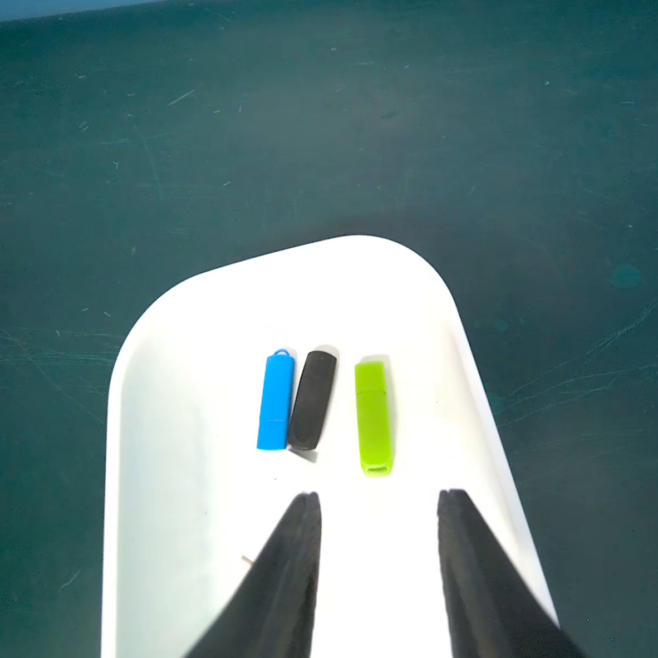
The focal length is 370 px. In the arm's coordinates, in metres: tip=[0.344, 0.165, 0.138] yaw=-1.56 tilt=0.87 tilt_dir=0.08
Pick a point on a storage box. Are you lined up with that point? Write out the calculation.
Storage box: at (184, 453)
Going straight down, the gripper lands at: (389, 502)
Offset right in the image ≈ -0.113 m
Offset up in the image ≈ 0.022 m
Image right, in the arm's axes = (cos(yaw), sin(yaw)) = (cos(-1.56), sin(-1.56)) = (0.011, -1.000)
Image up, in the arm's axes = (-sin(yaw), cos(yaw)) = (1.000, 0.011)
Move = offset right × image right + offset up × image up = -0.113 × (0.011, -1.000) + 0.022 × (1.000, 0.011) = (0.021, 0.113) m
Goal = tip + move = (0.344, 0.165) + (0.021, 0.113) = (0.365, 0.278) m
Distance to move = √(0.021² + 0.113²) = 0.115 m
Lined up (within 0.02 m)? 0.115 ≥ 0.02, so no
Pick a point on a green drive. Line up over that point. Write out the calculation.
Green drive: at (374, 419)
Going straight down, the gripper lands at: (389, 502)
Offset right in the image ≈ -0.008 m
Offset up in the image ≈ 0.042 m
Image right, in the arm's axes = (cos(yaw), sin(yaw)) = (cos(-1.56), sin(-1.56)) = (0.011, -1.000)
Image up, in the arm's axes = (-sin(yaw), cos(yaw)) = (1.000, 0.011)
Move = offset right × image right + offset up × image up = -0.008 × (0.011, -1.000) + 0.042 × (1.000, 0.011) = (0.042, 0.008) m
Goal = tip + move = (0.344, 0.165) + (0.042, 0.008) = (0.386, 0.173) m
Distance to move = √(0.042² + 0.008²) = 0.043 m
Lined up before moving (within 0.02 m)? 0.043 ≥ 0.02, so no
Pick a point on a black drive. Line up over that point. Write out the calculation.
Black drive: at (313, 402)
Going straight down, the gripper lands at: (389, 502)
Offset right in the image ≈ -0.046 m
Offset up in the image ≈ 0.052 m
Image right, in the arm's axes = (cos(yaw), sin(yaw)) = (cos(-1.56), sin(-1.56)) = (0.011, -1.000)
Image up, in the arm's axes = (-sin(yaw), cos(yaw)) = (1.000, 0.011)
Move = offset right × image right + offset up × image up = -0.046 × (0.011, -1.000) + 0.052 × (1.000, 0.011) = (0.051, 0.047) m
Goal = tip + move = (0.344, 0.165) + (0.051, 0.047) = (0.395, 0.212) m
Distance to move = √(0.051² + 0.047²) = 0.069 m
Lined up before moving (within 0.02 m)? 0.069 ≥ 0.02, so no
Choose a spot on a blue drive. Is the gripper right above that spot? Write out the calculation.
Blue drive: at (275, 402)
Going straight down, the gripper lands at: (389, 502)
Offset right in the image ≈ -0.068 m
Offset up in the image ≈ 0.051 m
Image right, in the arm's axes = (cos(yaw), sin(yaw)) = (cos(-1.56), sin(-1.56)) = (0.011, -1.000)
Image up, in the arm's axes = (-sin(yaw), cos(yaw)) = (1.000, 0.011)
Move = offset right × image right + offset up × image up = -0.068 × (0.011, -1.000) + 0.051 × (1.000, 0.011) = (0.050, 0.069) m
Goal = tip + move = (0.344, 0.165) + (0.050, 0.069) = (0.394, 0.234) m
Distance to move = √(0.050² + 0.069²) = 0.085 m
Lined up (within 0.02 m)? 0.085 ≥ 0.02, so no
